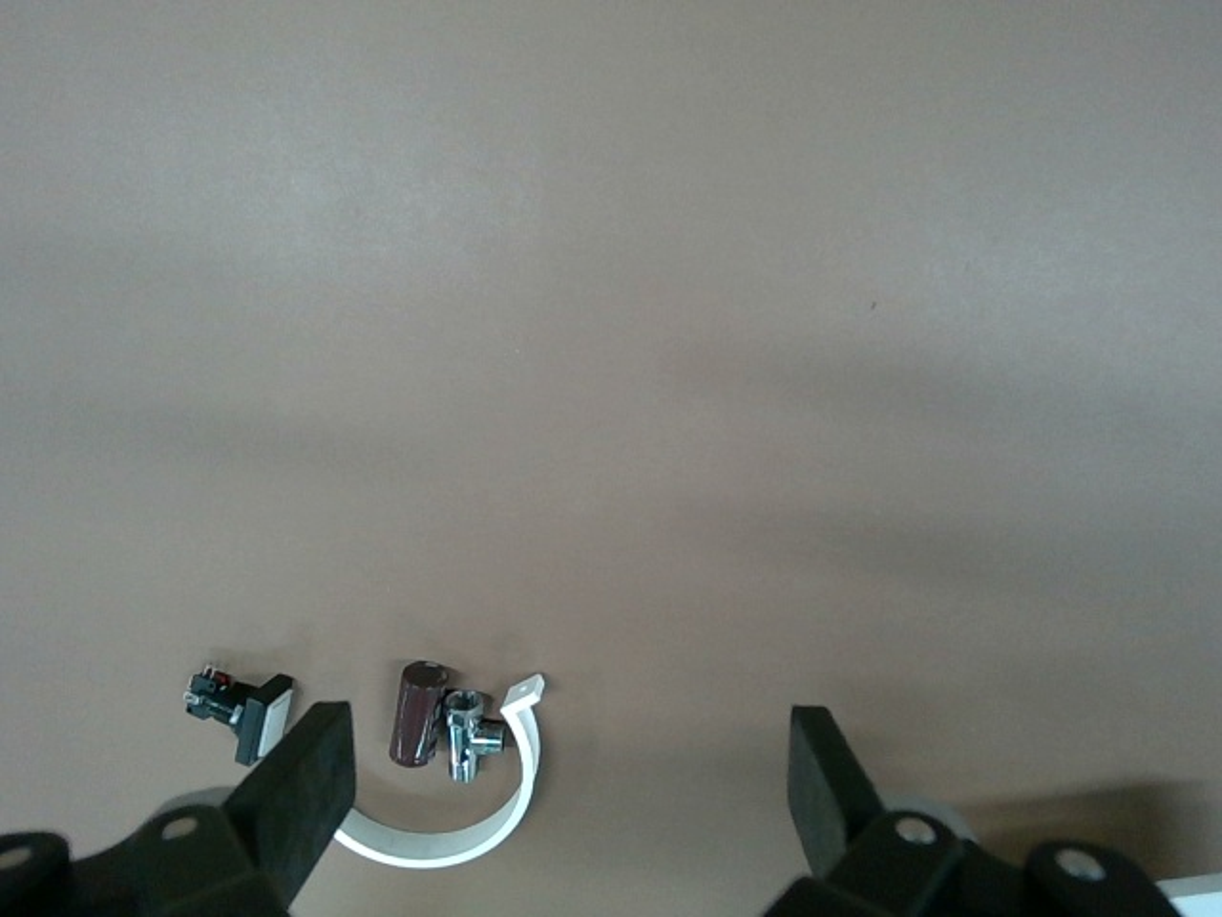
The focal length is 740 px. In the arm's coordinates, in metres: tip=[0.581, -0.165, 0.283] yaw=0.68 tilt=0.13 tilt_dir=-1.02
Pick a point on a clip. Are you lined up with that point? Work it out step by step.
Clip: at (472, 835)
Spot straight below the gripper: (607, 466)
Error right in the image: about -0.098 m
Error up in the image: about -0.258 m
Image right, in the arm's axes = (cos(yaw), sin(yaw)) = (cos(0.68), sin(0.68)) = (0.778, 0.629)
Image up, in the arm's axes = (-sin(yaw), cos(yaw)) = (-0.629, 0.778)
Move = error right * image right + error up * image up = -0.098 * (0.778, 0.629) + (-0.258) * (-0.629, 0.778) = (0.086, -0.262) m
New position = tip + move = (0.581, -0.165) + (0.086, -0.262) = (0.667, -0.427) m
Distance to move = sqrt(0.086^2 + (-0.262)^2) = 0.276 m
Lined up (within 0.02 m)? 0.276 >= 0.02, so no
